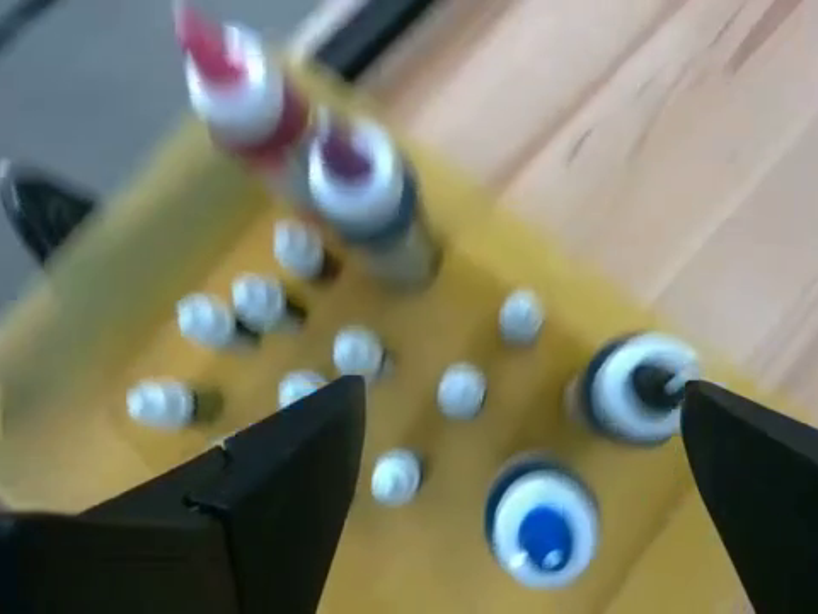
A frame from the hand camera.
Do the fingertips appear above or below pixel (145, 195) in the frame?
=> below
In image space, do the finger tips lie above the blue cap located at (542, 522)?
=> yes
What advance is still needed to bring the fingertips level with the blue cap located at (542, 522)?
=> ~20 mm
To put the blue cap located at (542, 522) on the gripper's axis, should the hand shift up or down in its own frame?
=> down
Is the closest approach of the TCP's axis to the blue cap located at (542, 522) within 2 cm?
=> no
